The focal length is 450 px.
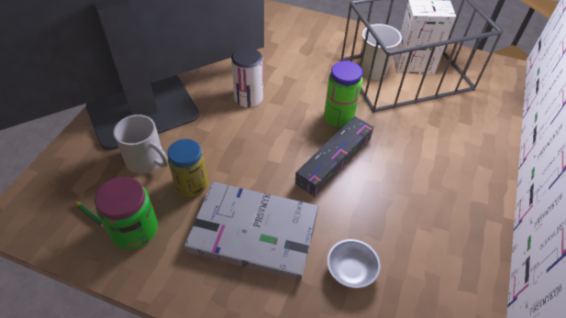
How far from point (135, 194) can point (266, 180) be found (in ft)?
0.87

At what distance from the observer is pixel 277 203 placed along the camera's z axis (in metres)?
0.84

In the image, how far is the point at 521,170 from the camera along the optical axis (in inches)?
36.02

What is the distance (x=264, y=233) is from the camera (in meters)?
0.80

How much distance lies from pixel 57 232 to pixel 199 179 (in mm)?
273

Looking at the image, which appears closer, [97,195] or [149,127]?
[97,195]

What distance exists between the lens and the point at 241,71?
0.94 metres

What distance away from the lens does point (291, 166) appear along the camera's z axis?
36.42 inches

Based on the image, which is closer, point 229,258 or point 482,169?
point 229,258

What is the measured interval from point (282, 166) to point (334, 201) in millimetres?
131

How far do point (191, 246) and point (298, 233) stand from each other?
0.19 m

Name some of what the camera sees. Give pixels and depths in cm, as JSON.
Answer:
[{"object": "jar", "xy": [187, 168], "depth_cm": 80.1}, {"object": "bowl", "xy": [353, 263], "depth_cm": 78.8}]

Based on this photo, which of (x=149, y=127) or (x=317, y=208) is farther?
(x=149, y=127)

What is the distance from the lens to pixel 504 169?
0.94m

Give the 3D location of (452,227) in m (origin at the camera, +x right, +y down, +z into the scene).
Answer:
(0.315, 0.128, 0.844)

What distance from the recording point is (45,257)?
0.78m

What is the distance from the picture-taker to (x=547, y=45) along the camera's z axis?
40.42 inches

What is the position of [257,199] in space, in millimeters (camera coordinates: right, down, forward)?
(-48, 75, 843)
